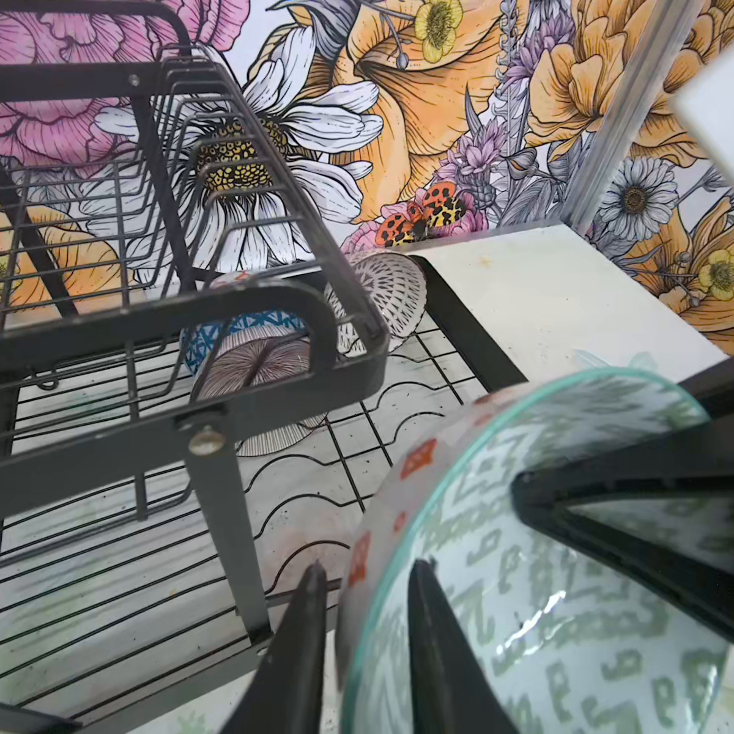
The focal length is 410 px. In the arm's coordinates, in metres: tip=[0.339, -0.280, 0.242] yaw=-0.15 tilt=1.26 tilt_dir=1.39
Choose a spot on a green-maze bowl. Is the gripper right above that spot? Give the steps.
Green-maze bowl: at (591, 649)
Spot straight below the gripper: (365, 592)
Error right in the picture ~ 0.075 m
Error up in the picture ~ -0.001 m
Picture right, in the arm's axes = (cos(yaw), sin(yaw)) = (cos(-0.15), sin(-0.15)) = (0.989, -0.149)
Picture up, in the arm's axes = (-sin(yaw), cos(yaw)) = (0.149, 0.989)
Move = error right * picture right + error up * picture up = 0.075 * (0.989, -0.149) + (-0.001) * (0.149, 0.989) = (0.074, -0.012) m
Goal = tip + move = (0.339, -0.280) + (0.074, -0.012) = (0.413, -0.292) m
Distance to move = sqrt(0.074**2 + (-0.012)**2) = 0.075 m
Lined up (within 0.02 m)? 0.075 >= 0.02, so no
